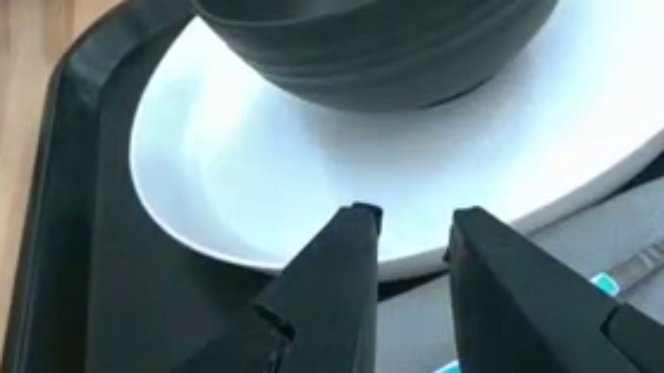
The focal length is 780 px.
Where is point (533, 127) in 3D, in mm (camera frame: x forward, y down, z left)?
(272, -21, -71)

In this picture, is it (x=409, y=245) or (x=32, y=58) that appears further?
(x=32, y=58)

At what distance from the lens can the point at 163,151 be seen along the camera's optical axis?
13.35 inches

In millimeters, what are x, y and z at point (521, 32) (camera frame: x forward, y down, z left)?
(255, -52, -63)

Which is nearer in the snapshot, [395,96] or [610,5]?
[395,96]

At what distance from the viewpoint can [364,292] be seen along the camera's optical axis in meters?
0.080

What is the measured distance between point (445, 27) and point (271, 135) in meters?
0.125

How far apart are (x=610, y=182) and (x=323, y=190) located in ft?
0.359

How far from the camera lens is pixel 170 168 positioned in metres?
0.332

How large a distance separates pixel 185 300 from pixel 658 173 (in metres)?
0.171

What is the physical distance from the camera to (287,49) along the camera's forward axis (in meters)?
0.243

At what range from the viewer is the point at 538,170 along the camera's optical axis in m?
0.256

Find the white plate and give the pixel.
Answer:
(643, 1)

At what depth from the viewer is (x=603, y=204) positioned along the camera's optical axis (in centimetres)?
22.9

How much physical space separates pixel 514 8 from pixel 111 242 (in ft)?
0.654

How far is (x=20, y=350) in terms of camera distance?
0.282 meters

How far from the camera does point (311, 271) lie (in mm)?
84

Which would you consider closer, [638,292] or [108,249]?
[638,292]
